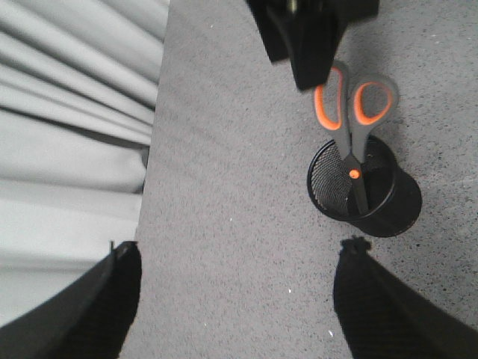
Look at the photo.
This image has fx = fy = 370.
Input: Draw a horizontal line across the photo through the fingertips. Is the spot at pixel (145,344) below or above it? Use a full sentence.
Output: The spot at pixel (145,344) appears below the fingertips in the photo.
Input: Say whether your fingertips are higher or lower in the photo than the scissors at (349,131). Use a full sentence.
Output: In the photo, the fingertips appear lower than the scissors at (349,131).
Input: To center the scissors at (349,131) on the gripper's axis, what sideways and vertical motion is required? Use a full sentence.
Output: The in-plane displacement from the gripper axis to the scissors at (349,131) amounts to 108 mm right and 22 mm down.
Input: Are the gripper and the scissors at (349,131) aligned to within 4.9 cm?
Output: No
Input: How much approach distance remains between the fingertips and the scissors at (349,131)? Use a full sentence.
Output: Projected onto the approach axis, the distance from the fingertips to the scissors at (349,131) comes to 242 mm.
